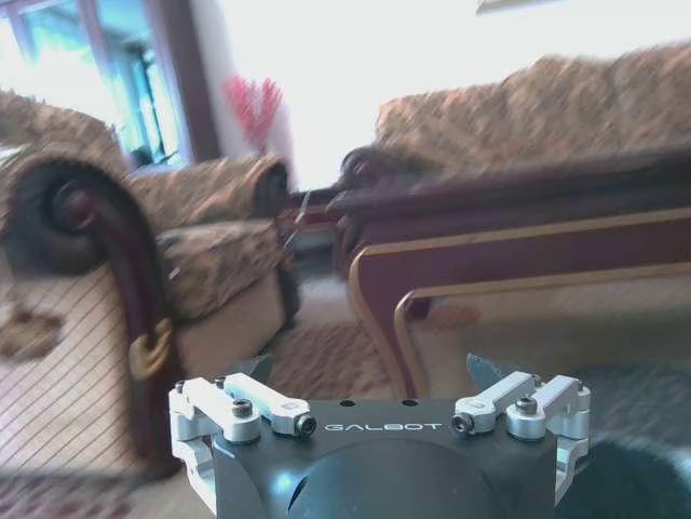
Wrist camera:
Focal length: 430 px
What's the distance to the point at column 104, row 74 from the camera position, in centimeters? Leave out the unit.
252.4
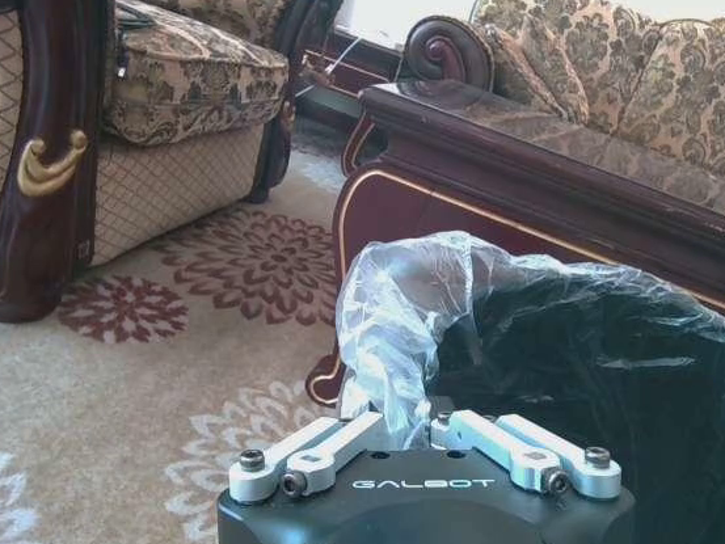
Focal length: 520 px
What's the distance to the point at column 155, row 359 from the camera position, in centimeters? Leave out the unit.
84.0
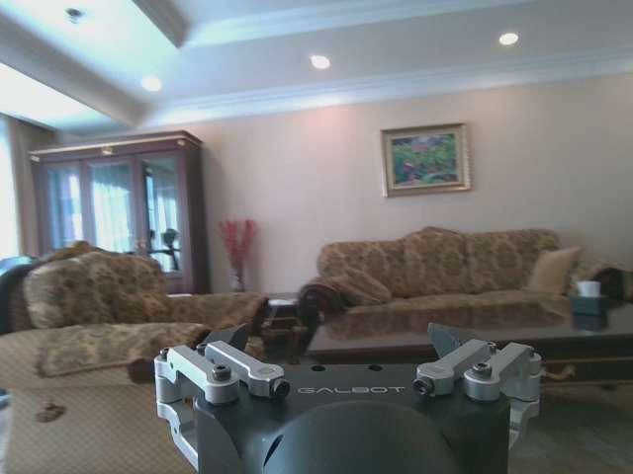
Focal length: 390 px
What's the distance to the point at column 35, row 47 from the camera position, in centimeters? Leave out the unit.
265.1
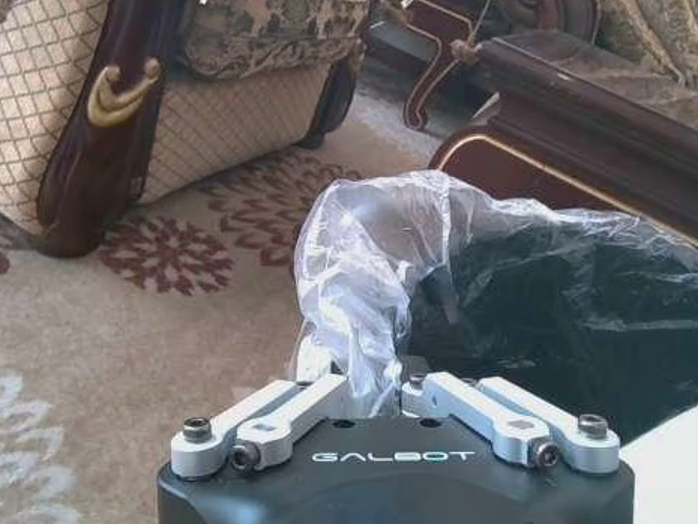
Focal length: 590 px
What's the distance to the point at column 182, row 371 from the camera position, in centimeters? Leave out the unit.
76.6
